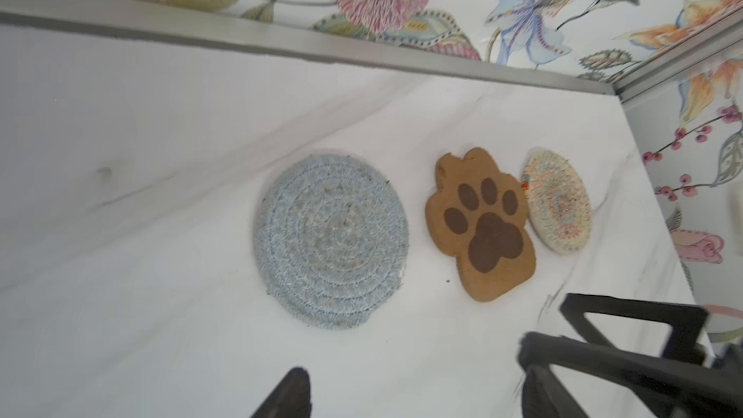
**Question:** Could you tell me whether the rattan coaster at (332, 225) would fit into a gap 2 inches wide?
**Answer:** no

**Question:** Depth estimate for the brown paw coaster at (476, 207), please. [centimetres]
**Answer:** 30.7 centimetres or so.

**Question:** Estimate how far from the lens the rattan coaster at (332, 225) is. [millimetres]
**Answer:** 239 millimetres.

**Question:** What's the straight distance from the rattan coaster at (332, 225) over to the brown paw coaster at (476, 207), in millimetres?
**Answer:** Looks like 128 millimetres.

